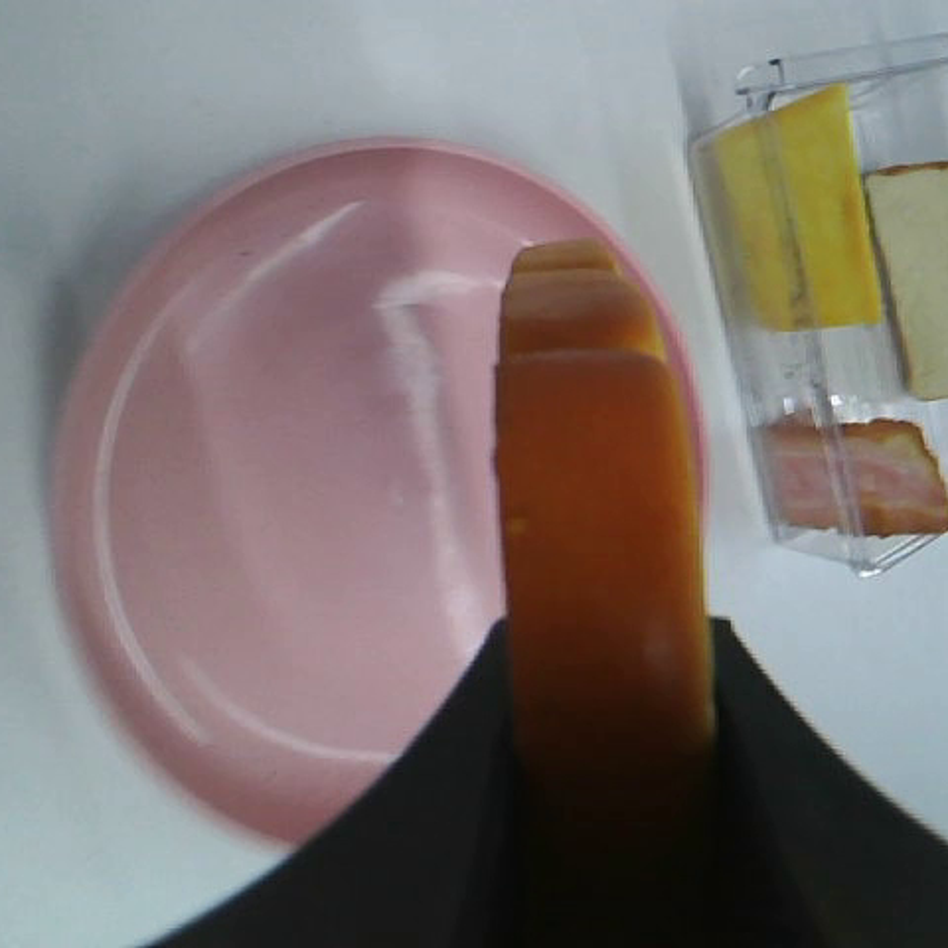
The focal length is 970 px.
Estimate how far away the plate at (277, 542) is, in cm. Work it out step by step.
True size ≈ 19.2 cm
Edges: (110, 698), (544, 183)
Size in pixels = sqrt((544 - 110)^2 + (698 - 183)^2) = 673 px
Depth = focal length * true size / size in pixels = 970 * 19.2 / 673 = 27.7 cm
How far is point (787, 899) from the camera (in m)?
0.069
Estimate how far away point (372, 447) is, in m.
0.307
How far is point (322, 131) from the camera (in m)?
0.306
